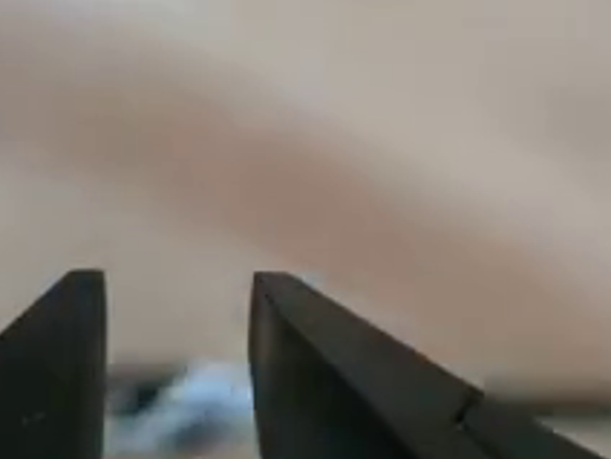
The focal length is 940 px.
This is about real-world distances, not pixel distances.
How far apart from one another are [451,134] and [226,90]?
2.30 inches

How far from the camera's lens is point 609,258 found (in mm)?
262

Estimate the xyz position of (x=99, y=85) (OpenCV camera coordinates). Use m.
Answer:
(-0.051, -0.036, 0.228)

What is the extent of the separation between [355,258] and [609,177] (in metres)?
0.069

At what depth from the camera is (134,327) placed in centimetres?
23.4

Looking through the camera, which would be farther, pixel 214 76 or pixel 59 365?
pixel 214 76

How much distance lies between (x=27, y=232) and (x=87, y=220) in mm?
15

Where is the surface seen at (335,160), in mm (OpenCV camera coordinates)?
(7, -18, 244)

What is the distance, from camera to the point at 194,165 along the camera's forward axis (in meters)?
0.235

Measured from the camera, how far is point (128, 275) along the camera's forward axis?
0.763ft

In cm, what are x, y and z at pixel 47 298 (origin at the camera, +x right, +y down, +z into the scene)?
(-2.6, 0.7, 9.4)

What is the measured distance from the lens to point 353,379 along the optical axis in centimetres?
8.1

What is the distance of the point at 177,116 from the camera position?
0.766 ft

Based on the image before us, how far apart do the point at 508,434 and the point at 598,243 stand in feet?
0.646

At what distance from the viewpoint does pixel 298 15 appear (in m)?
0.240

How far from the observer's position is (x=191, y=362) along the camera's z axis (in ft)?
0.779

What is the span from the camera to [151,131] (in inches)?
9.14

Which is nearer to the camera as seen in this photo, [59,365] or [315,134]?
[59,365]
